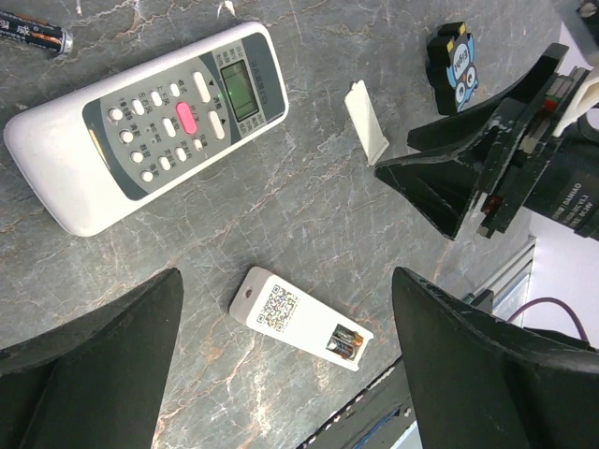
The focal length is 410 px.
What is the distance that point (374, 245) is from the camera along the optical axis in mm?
355

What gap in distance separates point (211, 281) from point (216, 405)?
0.089m

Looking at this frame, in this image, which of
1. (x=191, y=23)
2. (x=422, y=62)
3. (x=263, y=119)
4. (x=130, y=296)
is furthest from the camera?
(x=422, y=62)

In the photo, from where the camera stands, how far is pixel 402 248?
0.393 m

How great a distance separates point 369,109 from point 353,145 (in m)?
0.031

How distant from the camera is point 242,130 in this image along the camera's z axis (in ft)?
0.687

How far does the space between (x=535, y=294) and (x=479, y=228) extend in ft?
1.988

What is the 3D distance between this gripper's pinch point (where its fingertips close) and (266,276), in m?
0.097

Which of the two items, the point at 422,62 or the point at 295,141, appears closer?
the point at 295,141

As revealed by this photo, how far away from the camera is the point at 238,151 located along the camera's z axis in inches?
9.08

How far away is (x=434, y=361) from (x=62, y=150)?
5.90 inches

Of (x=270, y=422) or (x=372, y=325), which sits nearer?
(x=270, y=422)

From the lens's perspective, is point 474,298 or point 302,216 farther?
point 474,298

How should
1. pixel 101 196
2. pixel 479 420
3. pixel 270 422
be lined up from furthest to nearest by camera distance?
pixel 270 422 > pixel 101 196 > pixel 479 420

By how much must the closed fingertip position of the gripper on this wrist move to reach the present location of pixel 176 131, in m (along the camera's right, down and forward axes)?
(-0.051, -0.062, 0.035)

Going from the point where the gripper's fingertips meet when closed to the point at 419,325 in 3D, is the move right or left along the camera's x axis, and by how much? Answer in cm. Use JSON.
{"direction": "right", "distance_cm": 4.0}

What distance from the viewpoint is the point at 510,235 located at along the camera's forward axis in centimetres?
62.8

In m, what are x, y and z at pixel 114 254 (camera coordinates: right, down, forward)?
(-0.089, 0.015, 0.193)

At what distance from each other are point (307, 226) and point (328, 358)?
0.342 feet

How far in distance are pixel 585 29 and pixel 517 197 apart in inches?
3.53

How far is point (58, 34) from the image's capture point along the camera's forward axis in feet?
0.489

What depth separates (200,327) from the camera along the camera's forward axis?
23.9 cm

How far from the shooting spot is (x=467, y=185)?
0.259m

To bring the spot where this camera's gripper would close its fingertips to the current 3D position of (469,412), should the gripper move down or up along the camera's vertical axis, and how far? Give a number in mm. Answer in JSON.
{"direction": "down", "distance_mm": 21}

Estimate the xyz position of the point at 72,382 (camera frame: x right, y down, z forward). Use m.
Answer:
(-0.041, 0.029, 0.072)

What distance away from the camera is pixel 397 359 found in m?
0.443

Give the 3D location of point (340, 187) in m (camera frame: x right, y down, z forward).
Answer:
(0.030, -0.028, 0.303)
